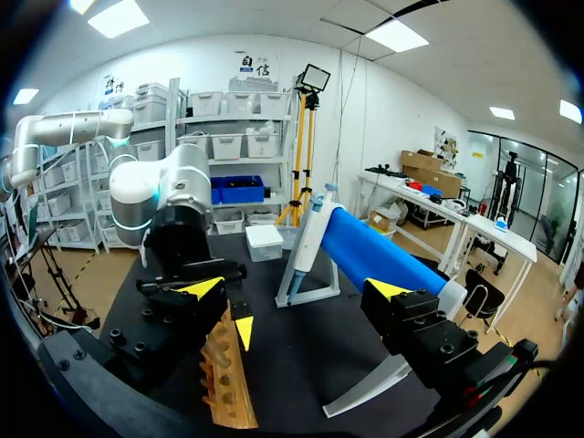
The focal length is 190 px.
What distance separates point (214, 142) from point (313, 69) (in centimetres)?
105.7

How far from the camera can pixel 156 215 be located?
0.163 m

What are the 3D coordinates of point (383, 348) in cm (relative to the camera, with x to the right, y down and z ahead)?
(18.2, 28.0, 29.6)

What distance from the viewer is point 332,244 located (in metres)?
0.274

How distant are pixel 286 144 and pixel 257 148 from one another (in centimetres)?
53.3

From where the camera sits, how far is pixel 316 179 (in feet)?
8.429

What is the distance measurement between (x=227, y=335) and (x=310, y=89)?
1806 mm

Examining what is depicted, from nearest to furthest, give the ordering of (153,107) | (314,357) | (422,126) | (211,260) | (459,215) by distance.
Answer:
(211,260) < (314,357) < (459,215) < (153,107) < (422,126)

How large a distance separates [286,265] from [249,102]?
159.0 centimetres

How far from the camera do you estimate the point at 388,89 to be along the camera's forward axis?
2408 millimetres

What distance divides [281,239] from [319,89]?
1542 millimetres

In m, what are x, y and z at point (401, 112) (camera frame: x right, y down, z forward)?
(1.825, -1.731, 2.619)

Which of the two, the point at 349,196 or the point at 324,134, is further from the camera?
the point at 349,196

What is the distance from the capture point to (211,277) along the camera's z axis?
0.206m

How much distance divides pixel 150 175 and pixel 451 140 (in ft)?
16.856

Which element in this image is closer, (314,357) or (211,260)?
(211,260)

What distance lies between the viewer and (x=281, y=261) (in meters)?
0.596

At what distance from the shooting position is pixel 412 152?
2563 mm

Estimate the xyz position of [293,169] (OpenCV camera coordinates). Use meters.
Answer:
(-0.027, -0.470, 2.022)

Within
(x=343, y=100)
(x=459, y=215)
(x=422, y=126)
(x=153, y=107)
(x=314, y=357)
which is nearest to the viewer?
(x=314, y=357)

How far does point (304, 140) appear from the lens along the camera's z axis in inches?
89.89

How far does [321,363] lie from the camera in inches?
10.91

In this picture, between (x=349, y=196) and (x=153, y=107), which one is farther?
(x=349, y=196)
